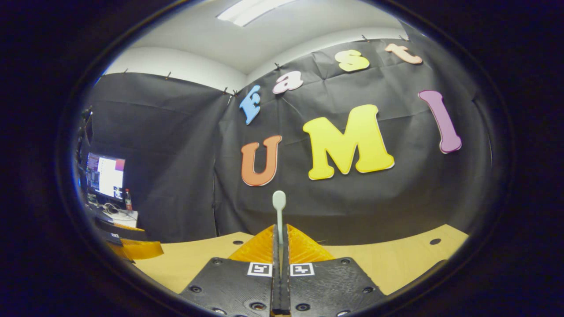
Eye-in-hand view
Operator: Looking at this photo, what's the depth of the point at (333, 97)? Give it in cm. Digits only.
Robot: 59.2
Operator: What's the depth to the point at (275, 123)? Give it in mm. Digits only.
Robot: 784
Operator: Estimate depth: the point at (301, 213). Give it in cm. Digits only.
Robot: 54.3
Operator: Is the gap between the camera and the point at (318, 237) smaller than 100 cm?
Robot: Yes.
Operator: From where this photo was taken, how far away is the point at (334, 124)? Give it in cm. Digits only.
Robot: 56.3
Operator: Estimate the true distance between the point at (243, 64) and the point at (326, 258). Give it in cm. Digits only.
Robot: 240.7
